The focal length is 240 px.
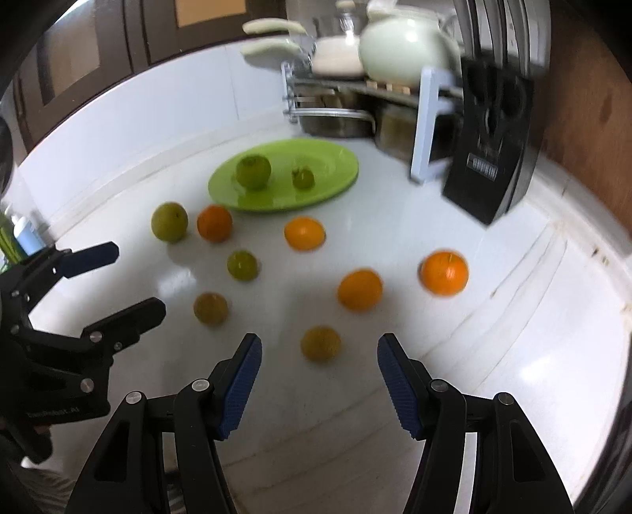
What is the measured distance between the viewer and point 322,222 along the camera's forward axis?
268mm

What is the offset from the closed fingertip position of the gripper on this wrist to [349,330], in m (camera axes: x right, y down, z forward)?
(0.022, 0.009, 0.056)

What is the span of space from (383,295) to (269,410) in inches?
5.11

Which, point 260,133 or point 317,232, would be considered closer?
point 317,232

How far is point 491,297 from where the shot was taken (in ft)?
0.625

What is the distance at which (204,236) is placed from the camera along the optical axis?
0.243 meters

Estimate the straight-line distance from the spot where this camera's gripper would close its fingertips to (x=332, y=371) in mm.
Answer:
50

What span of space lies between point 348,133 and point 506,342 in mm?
439

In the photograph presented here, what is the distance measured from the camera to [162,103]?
1.154 feet

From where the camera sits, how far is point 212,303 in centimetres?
18.1

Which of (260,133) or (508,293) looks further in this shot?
(260,133)

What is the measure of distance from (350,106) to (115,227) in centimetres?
48.1

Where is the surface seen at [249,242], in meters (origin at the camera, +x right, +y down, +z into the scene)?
(-0.075, -0.032, 0.255)

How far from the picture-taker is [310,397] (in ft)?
0.501

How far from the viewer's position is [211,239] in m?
0.246

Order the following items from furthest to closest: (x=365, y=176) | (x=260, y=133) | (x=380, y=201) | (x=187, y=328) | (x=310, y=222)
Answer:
1. (x=260, y=133)
2. (x=365, y=176)
3. (x=380, y=201)
4. (x=310, y=222)
5. (x=187, y=328)

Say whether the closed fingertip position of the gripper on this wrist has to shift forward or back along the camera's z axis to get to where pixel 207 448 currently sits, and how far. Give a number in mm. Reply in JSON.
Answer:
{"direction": "back", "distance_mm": 84}

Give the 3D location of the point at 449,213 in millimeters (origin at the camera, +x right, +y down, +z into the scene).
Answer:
(164, -74, 271)

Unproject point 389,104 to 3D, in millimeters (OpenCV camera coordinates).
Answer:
(113, -268, 314)

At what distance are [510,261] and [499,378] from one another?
5.69 inches

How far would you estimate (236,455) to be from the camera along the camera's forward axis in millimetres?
125

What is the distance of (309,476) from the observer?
4.58 inches

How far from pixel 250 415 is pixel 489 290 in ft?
0.774

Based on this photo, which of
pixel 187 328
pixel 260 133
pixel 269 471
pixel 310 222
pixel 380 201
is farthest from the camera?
pixel 260 133

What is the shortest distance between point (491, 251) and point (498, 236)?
0.119 ft

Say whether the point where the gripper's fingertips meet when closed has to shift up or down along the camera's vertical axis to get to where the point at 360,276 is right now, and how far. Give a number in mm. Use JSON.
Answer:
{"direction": "up", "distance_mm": 33}

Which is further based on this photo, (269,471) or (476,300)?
(476,300)
